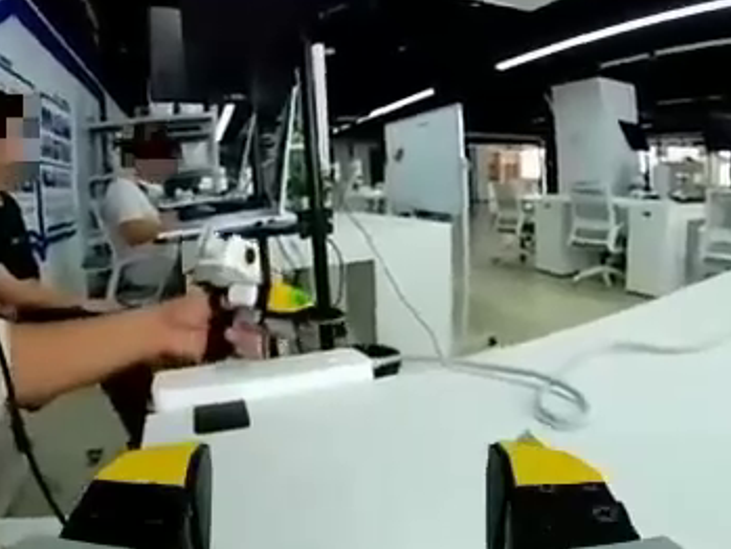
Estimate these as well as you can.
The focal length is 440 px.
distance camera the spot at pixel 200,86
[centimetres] Somewhere near 115.1 cm.
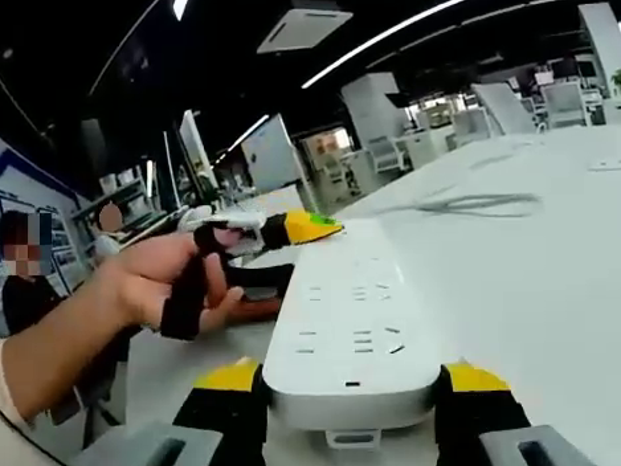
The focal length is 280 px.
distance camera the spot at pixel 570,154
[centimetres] Somewhere near 34.4 cm.
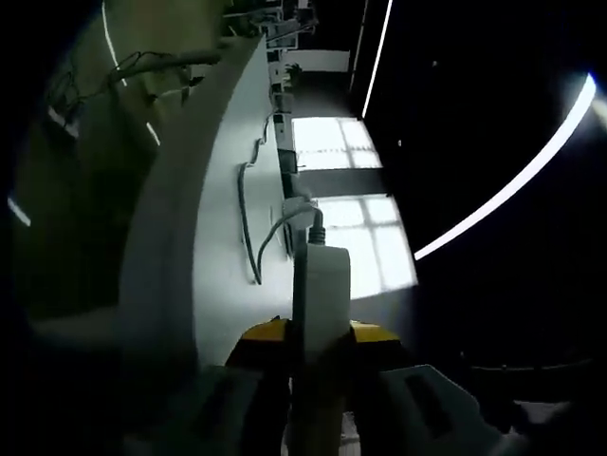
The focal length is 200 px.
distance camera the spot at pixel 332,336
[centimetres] Somewhere near 9.1 cm.
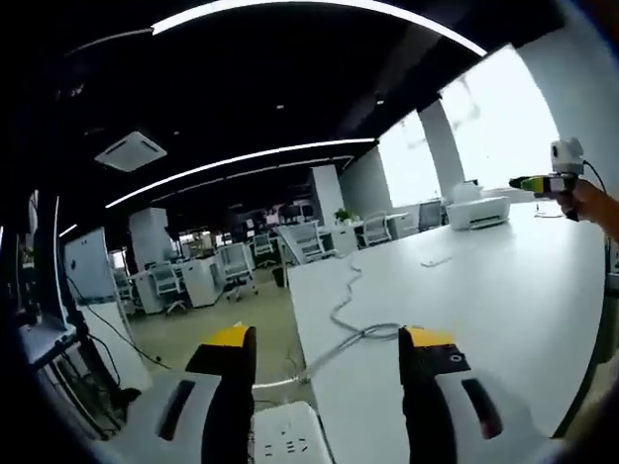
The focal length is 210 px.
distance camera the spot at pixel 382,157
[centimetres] Somewhere near 454.2 cm.
